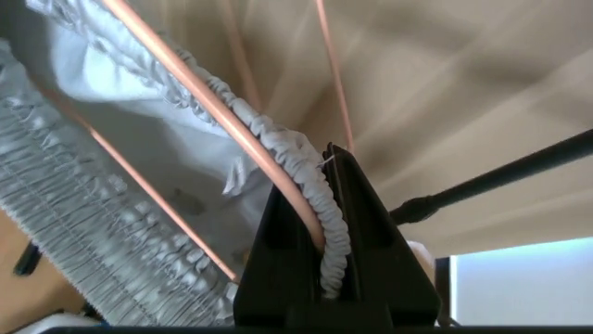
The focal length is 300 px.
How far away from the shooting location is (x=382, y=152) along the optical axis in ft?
2.35

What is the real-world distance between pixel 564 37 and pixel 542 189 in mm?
539

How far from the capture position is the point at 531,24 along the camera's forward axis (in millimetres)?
359

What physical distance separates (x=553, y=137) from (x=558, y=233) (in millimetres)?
458

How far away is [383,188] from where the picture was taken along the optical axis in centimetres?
91.5

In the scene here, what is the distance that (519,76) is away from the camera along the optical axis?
43.9 centimetres

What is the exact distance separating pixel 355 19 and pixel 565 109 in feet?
1.27

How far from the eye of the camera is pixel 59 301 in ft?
2.70

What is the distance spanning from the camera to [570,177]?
27.38 inches

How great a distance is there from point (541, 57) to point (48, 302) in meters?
1.21

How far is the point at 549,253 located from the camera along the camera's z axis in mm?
872

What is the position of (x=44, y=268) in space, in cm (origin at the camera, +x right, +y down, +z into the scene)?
(-70.6, 28.0, 83.2)

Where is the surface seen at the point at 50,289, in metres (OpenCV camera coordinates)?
(-0.681, 0.337, 0.823)

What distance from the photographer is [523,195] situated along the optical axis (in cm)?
80.9

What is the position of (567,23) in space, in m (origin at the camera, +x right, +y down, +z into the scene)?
(0.321, -0.171, 0.351)

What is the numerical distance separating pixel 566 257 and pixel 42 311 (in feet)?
4.79

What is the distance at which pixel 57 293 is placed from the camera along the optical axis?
82.6 cm
